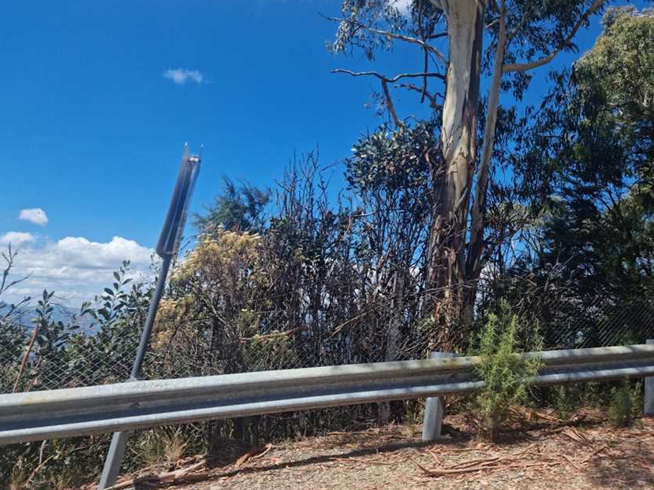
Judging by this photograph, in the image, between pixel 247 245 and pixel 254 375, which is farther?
pixel 247 245

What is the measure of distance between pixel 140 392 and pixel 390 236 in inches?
132

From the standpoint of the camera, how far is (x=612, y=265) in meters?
7.59

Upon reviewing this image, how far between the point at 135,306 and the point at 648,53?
35.8 ft

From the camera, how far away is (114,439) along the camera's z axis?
3.39 metres

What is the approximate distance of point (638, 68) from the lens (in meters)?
9.91

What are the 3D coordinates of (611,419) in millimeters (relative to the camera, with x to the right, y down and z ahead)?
(2595, 1592, 4425)

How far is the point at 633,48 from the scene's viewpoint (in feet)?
33.3

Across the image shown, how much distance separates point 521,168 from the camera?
359 inches

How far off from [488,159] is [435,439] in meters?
5.13

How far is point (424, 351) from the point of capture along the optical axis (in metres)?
5.24

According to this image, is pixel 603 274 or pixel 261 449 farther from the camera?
pixel 603 274

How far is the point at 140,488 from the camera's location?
3.34m

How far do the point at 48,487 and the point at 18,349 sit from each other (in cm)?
132

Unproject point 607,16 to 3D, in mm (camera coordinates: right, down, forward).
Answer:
(6884, -5617, 11921)

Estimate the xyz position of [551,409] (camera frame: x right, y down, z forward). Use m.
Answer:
(2.29, 1.68, 4.97)

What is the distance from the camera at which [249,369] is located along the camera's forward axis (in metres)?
4.50

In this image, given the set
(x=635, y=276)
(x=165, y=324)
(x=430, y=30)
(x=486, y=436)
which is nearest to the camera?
(x=486, y=436)

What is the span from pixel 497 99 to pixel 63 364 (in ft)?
25.2

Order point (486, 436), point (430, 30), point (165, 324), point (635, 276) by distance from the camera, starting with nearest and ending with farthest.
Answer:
point (486, 436), point (165, 324), point (635, 276), point (430, 30)

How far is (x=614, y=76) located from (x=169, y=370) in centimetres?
1023

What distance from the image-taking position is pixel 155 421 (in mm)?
3259

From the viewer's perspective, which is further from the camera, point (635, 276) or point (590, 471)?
point (635, 276)
